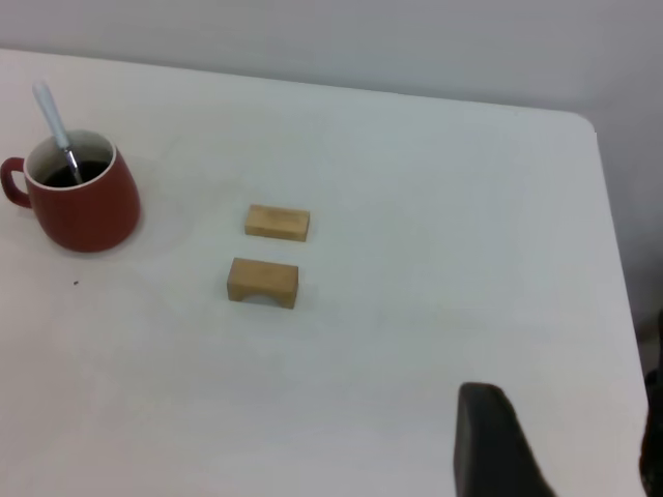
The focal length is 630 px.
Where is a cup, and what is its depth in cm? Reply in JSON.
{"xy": [84, 206], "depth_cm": 54.2}
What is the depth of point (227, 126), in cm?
71.2
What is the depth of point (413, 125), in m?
0.73
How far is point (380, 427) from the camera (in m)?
0.51
